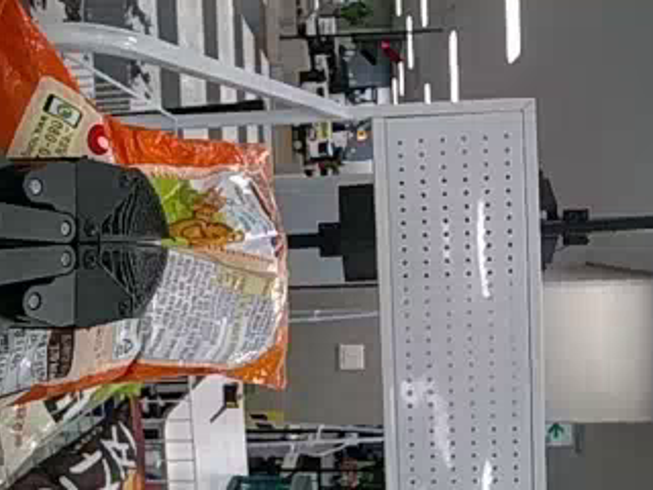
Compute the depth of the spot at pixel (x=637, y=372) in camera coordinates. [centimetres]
The spot at pixel (x=637, y=372) sits 209.0 cm from the camera.
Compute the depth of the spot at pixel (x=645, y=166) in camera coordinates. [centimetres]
The spot at pixel (x=645, y=166) sits 227.1 cm from the camera.
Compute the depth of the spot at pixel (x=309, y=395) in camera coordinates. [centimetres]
The spot at pixel (x=309, y=395) sits 221.6 cm from the camera.
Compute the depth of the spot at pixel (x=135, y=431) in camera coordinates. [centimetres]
The spot at pixel (x=135, y=431) sits 51.3 cm from the camera.
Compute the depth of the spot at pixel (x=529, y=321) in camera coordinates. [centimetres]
The spot at pixel (x=529, y=321) sits 53.8 cm from the camera.
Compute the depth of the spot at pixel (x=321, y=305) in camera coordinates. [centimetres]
The spot at pixel (x=321, y=305) sits 223.1 cm from the camera.
